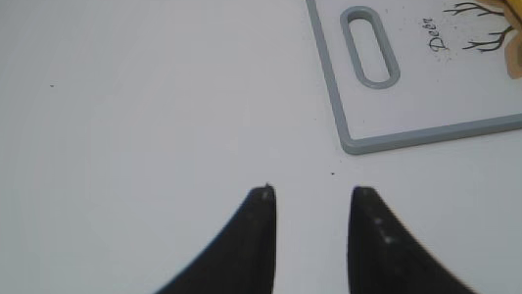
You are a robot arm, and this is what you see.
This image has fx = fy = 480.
1. Does the hand's line of travel pass the board at [325, 23] at a distance of 20mm or less?
no
2. i need the depth for the board at [325, 23]
approximately 489mm
